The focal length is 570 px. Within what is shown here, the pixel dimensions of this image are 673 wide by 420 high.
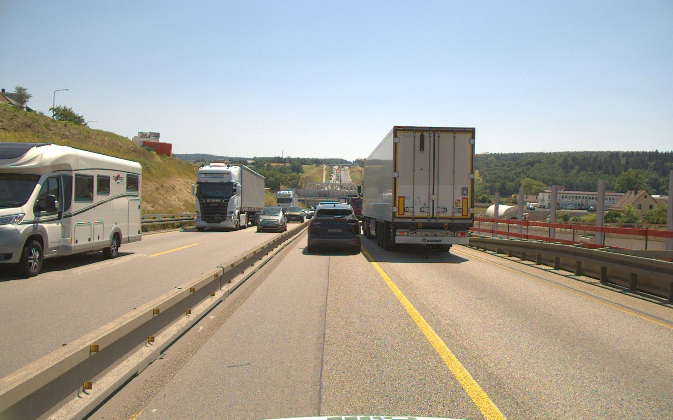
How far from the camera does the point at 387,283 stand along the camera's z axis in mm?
11350

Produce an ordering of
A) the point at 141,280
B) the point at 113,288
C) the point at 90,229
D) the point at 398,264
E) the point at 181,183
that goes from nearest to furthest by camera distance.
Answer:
the point at 113,288
the point at 141,280
the point at 90,229
the point at 398,264
the point at 181,183

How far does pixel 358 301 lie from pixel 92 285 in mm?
5040

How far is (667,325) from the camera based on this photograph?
7.65 metres

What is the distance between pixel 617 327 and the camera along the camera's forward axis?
747 centimetres

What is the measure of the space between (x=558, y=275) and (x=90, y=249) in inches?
446

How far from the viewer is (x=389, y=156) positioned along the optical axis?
63.6 feet

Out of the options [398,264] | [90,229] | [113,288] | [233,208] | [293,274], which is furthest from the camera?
[233,208]

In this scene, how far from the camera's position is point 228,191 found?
35485mm

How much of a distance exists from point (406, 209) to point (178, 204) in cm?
4265

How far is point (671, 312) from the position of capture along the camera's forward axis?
8.64 meters

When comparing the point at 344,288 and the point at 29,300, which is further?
the point at 344,288

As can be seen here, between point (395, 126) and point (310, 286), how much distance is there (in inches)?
318

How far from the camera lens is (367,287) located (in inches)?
438

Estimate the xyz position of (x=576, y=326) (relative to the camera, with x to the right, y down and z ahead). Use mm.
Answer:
(3090, 1506, 7452)

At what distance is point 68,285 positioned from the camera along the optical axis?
10.5 m

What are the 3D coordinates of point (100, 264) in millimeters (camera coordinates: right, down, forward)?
(-5946, 1362, 13910)

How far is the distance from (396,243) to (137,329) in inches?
597

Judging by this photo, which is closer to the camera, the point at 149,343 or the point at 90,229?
the point at 149,343

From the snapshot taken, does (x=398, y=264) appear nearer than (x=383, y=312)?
No

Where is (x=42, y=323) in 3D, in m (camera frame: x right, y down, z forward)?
(-3.77, 1.41, 7.13)

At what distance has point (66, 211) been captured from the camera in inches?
491

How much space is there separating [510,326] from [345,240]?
10.8 metres
